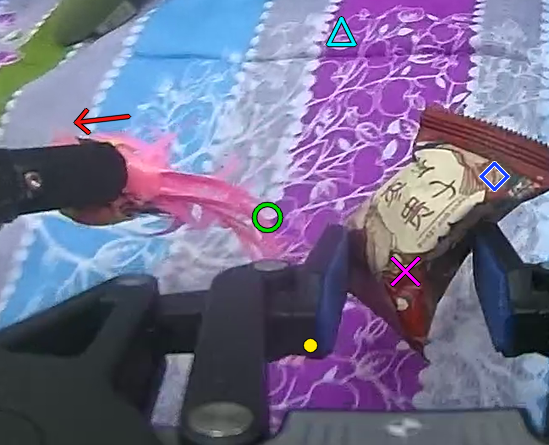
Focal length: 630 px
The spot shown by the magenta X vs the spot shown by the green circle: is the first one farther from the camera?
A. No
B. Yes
A. No
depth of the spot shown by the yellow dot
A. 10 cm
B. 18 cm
A. 10 cm
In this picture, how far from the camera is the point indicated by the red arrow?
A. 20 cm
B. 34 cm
B. 34 cm
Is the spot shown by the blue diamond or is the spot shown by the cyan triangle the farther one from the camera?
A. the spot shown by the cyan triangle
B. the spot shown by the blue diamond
A. the spot shown by the cyan triangle
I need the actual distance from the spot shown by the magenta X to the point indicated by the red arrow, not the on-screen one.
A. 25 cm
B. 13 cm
A. 25 cm
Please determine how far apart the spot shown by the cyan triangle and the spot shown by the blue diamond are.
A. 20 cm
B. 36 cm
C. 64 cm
A. 20 cm
